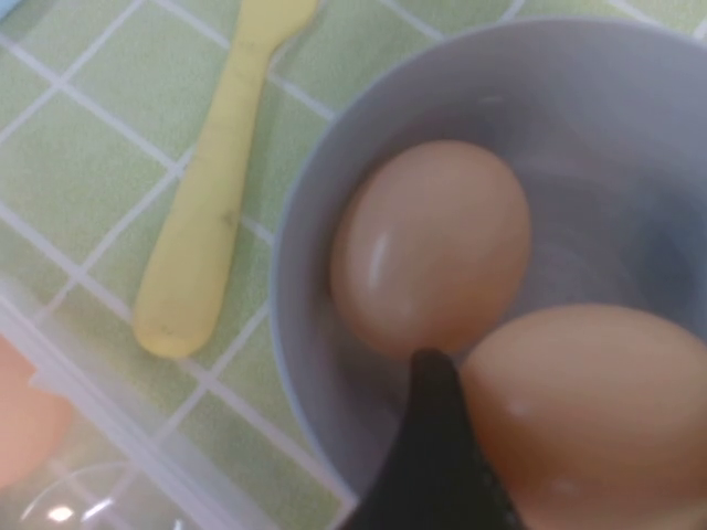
1. The egg seen at (597, 420) from the spot at pixel (112, 160), distance? A rough figure will do.
7 in
2. Tell me how far into the scene the egg seen at (597, 420) sits, measured from the camera. A rough figure will do.
4 in
3. Can you tell how far the spot at pixel (112, 160) is from the camera? A rough figure will do.
8 in
4. Looking at this photo, what's the depth of the spot at pixel (136, 44)? A rough figure will do.
9 in
5. How much is the distance from the spot at pixel (136, 44) to the spot at pixel (435, 373)? A rough figure will do.
7 in
6. Between the spot at pixel (435, 373) and the spot at pixel (98, 490), which is further from where the shot was taken?
The spot at pixel (98, 490)
